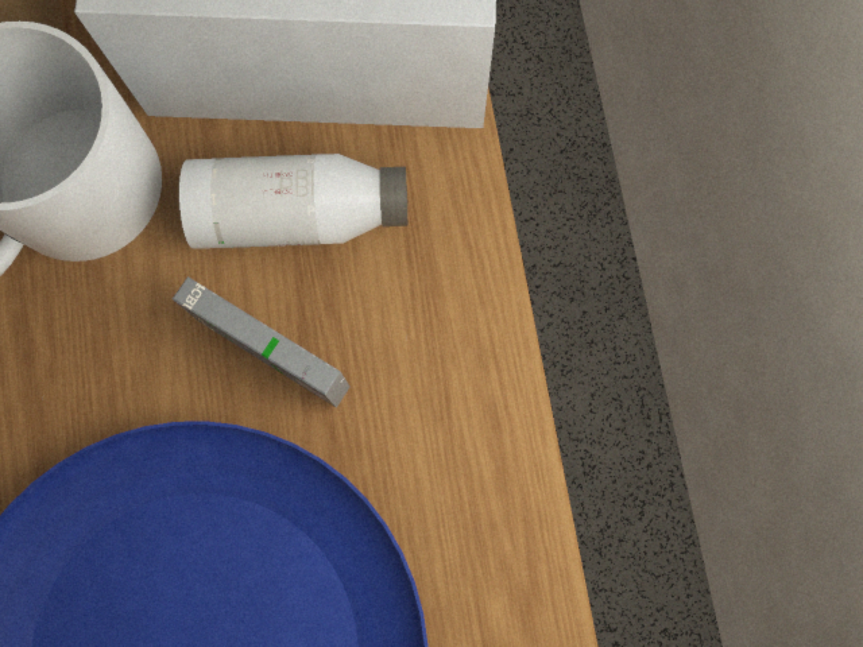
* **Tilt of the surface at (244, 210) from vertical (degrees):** 60°
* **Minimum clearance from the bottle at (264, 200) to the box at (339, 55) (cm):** 2.8 cm
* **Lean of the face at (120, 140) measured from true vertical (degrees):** 1°
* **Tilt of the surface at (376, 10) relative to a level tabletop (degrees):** 0°
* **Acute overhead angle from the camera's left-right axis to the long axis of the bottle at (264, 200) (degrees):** 2°
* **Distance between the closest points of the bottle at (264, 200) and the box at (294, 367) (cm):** 2.3 cm
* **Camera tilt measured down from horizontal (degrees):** 78°
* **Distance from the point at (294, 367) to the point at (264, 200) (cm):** 8.5 cm
